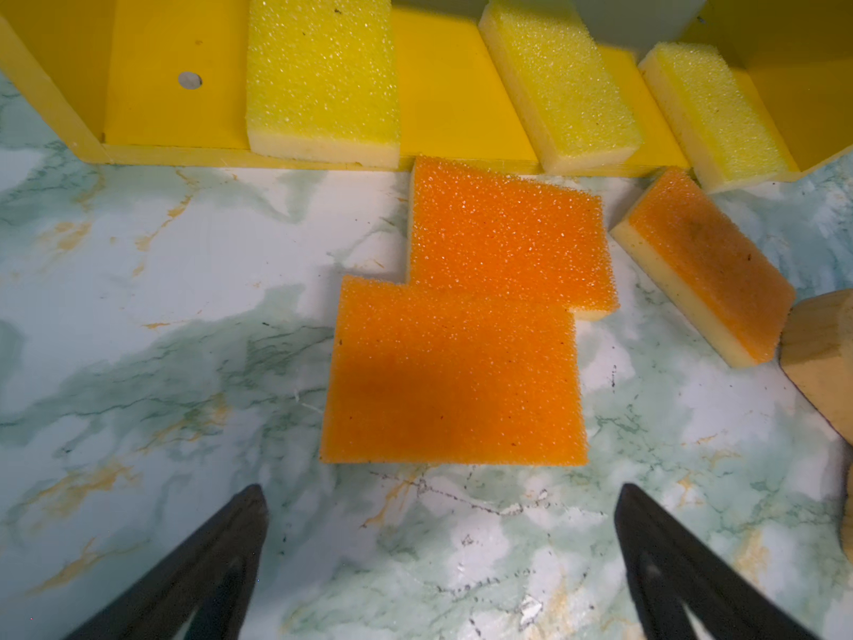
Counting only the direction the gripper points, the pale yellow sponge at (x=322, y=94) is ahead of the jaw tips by 127 mm.
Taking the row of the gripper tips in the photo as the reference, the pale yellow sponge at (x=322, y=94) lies above it.
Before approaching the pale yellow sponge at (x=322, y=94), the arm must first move 52 mm to the left and 93 mm up.
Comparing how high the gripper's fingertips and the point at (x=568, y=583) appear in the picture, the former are higher.
